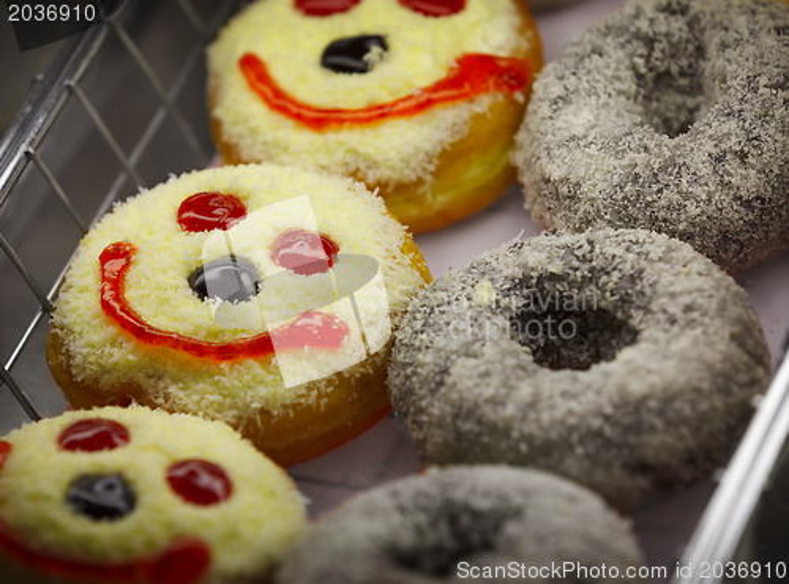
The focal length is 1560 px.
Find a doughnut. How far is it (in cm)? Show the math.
Pixel: (240, 306)
Edges: (54, 313), (426, 278)
Span in the image = √((426 − 54)² + (313 − 278)²) = 374 px
Actual span ≈ 8.8 cm
Depth = focal length × actual span / span in the image = 1560 × 8.8 / 374 = 36.7 cm
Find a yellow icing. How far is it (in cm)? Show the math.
Pixel: (226, 319)
Edges: (62, 341), (403, 234)
Span in the image = √((403 − 62)² + (341 − 234)²) = 357 px
Actual span ≈ 8.5 cm
Depth = focal length × actual span / span in the image = 1560 × 8.5 / 357 = 37.1 cm
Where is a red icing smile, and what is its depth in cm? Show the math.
Pixel: (415, 103)
Edges: (264, 100), (526, 81)
Span in the image = √((526 − 264)² + (100 − 81)²) = 263 px
Actual span ≈ 7.0 cm
Depth = focal length × actual span / span in the image = 1560 × 7.0 / 263 = 41.5 cm
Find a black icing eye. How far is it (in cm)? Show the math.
Pixel: (226, 280)
Edges: (190, 281), (259, 278)
Span in the image = √((259 − 190)² + (281 − 278)²) = 69 px
Actual span ≈ 1.6 cm
Depth = focal length × actual span / span in the image = 1560 × 1.6 / 69 = 36.2 cm
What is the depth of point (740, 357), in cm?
33.0
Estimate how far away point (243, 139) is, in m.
0.421
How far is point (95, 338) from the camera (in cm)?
36.5
